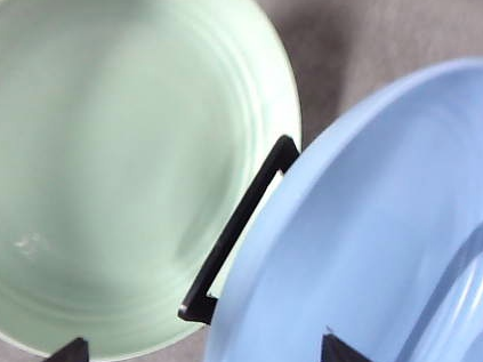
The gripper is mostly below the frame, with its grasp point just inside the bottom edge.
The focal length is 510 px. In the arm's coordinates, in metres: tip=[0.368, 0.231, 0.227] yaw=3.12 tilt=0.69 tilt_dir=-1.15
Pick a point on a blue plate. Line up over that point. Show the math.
Blue plate: at (392, 242)
Going straight down, the gripper lands at: (227, 354)
Error right in the picture ≈ 0.047 m
Error up in the picture ≈ 0.049 m
Picture right, in the arm's axes = (cos(yaw), sin(yaw)) = (cos(3.12), sin(3.12)) = (-1.000, 0.022)
Picture up, in the arm's axes = (-sin(yaw), cos(yaw)) = (-0.022, -1.000)
Move = error right * picture right + error up * picture up = 0.047 * (-1.000, 0.022) + 0.049 * (-0.022, -1.000) = (-0.048, -0.048) m
New position = tip + move = (0.368, 0.231) + (-0.048, -0.048) = (0.320, 0.183) m
Length of the move = sqrt((-0.048)^2 + (-0.048)^2) = 0.068 m
Lined up already (within 0.02 m)? 0.068 >= 0.02, so no
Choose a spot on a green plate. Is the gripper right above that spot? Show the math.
Green plate: at (107, 106)
Going straight down, the gripper lands at: (227, 354)
Error right in the picture ≈ -0.081 m
Error up in the picture ≈ 0.118 m
Picture right, in the arm's axes = (cos(yaw), sin(yaw)) = (cos(3.12), sin(3.12)) = (-1.000, 0.022)
Picture up, in the arm's axes = (-sin(yaw), cos(yaw)) = (-0.022, -1.000)
Move = error right * picture right + error up * picture up = -0.081 * (-1.000, 0.022) + 0.118 * (-0.022, -1.000) = (0.078, -0.120) m
New position = tip + move = (0.368, 0.231) + (0.078, -0.120) = (0.446, 0.111) m
Length of the move = sqrt(0.078^2 + (-0.120)^2) = 0.143 m
Lined up (within 0.02 m)? 0.143 >= 0.02, so no
